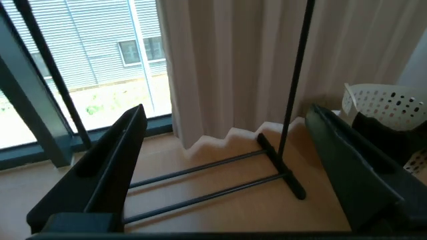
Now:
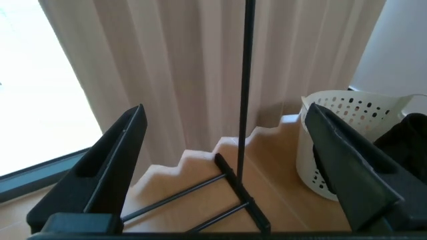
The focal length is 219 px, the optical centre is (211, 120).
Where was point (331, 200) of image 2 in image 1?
hidden
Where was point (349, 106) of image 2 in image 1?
[391, 100]
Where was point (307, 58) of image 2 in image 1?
[352, 55]
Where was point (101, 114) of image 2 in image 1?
[178, 81]
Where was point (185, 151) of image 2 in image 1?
[232, 128]
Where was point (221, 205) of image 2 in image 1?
[262, 173]
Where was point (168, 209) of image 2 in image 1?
[216, 170]
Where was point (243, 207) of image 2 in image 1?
[281, 177]
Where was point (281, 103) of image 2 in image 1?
[323, 95]
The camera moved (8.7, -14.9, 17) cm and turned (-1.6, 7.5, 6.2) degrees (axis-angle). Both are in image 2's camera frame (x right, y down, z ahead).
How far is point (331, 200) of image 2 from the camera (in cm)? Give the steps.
Same point in image 1: hidden, so can't triangulate
Depth by eye: about 90.7 cm
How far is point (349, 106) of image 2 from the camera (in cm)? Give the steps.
Same point in image 1: (391, 100)
Lens distortion: small
Corrected for the turn = (391, 100) rotated by (1.6, -7.5, -6.2) degrees = (345, 80)
Shift in y = 80 - 106 = -26 px
Pixels from centre = 80 - 120 = -40 px
Depth = (focal length * move down - pixels from centre * move ahead) / shift = (219 * (-14.9) - (-40) * 17) / (-26) = (-3263.1 - (-680)) / (-26) = -2583.1 / (-26) = 99.3 cm
